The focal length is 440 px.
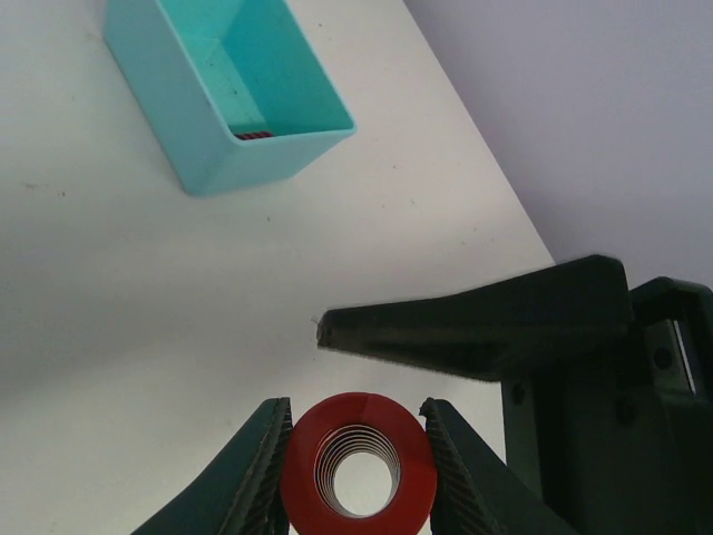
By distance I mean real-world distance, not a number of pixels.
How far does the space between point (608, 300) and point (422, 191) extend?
36.6cm

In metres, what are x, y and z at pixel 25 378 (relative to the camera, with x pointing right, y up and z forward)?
(-0.144, -0.046, 0.188)

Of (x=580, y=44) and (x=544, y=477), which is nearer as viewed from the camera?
(x=544, y=477)

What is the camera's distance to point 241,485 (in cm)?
6.1

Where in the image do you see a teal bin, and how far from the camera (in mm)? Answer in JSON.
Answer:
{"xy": [240, 95], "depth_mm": 334}

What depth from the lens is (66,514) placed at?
0.591 feet

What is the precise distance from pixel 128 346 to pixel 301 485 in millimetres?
174

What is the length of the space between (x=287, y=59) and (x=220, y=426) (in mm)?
248

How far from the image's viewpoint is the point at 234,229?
0.288 meters

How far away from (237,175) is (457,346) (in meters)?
0.199

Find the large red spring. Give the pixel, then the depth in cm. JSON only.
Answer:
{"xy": [357, 468], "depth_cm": 27.6}

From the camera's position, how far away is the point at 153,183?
0.264m

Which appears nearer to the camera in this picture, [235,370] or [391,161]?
[235,370]

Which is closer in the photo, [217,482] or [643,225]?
[217,482]

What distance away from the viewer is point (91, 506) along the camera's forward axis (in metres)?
0.186

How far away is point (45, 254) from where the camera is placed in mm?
211

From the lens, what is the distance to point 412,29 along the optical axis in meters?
0.608

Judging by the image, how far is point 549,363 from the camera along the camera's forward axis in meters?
0.128

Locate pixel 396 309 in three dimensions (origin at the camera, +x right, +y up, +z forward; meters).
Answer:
(0.011, -0.009, 0.112)
